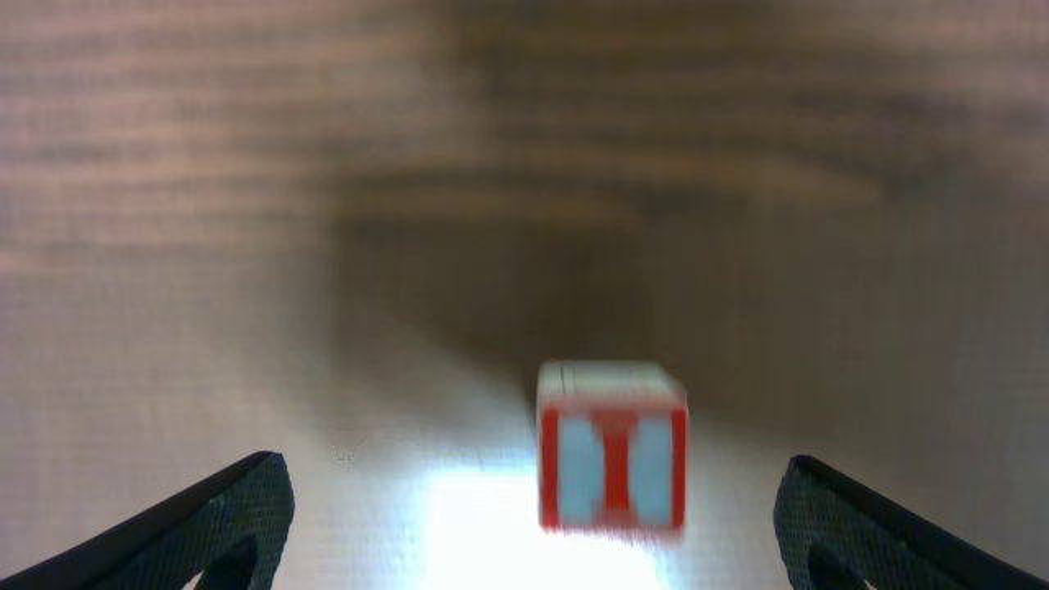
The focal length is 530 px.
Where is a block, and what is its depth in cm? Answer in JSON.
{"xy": [613, 407], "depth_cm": 10.5}
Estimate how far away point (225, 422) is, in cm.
14.0
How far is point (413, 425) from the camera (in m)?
0.14
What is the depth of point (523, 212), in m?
0.14
